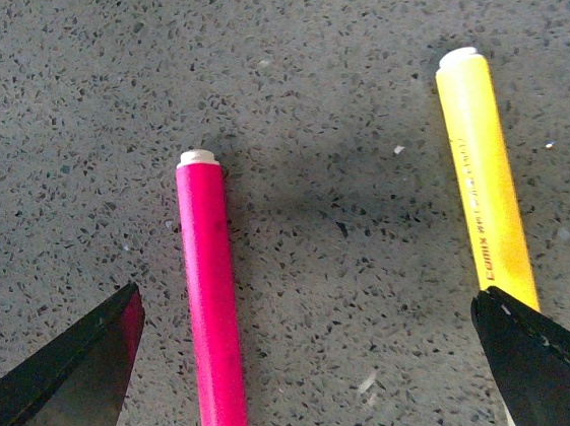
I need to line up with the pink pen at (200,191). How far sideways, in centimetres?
left: 3.0
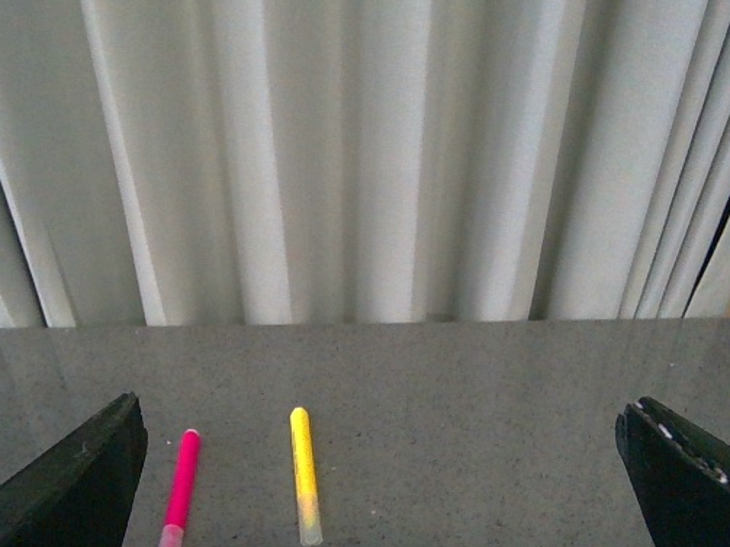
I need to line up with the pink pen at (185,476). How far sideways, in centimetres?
left: 11.9
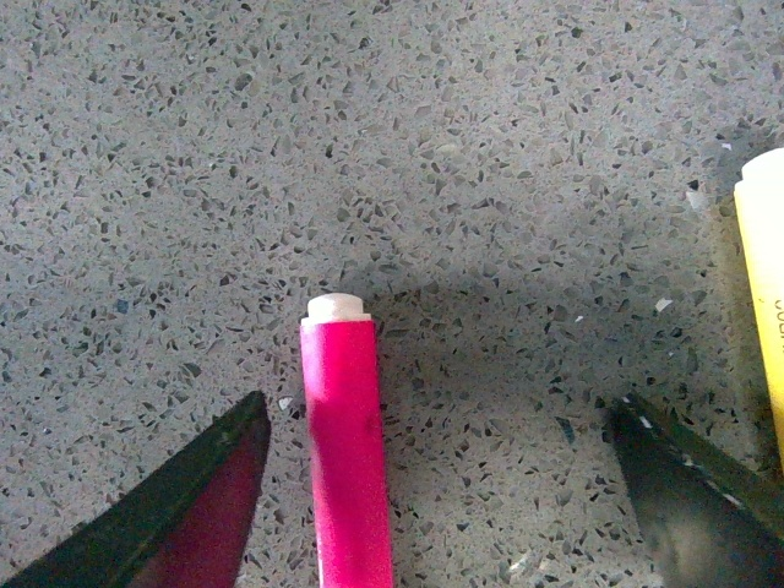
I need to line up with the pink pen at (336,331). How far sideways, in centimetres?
left: 1.9
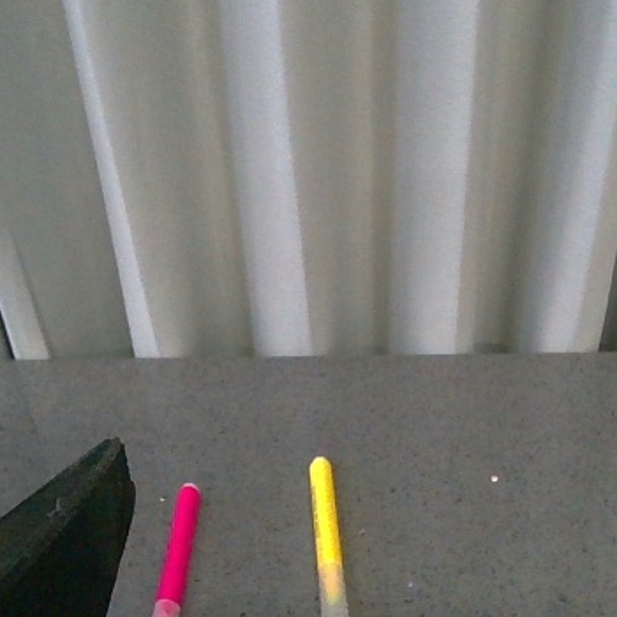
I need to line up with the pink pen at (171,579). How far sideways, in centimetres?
left: 11.8
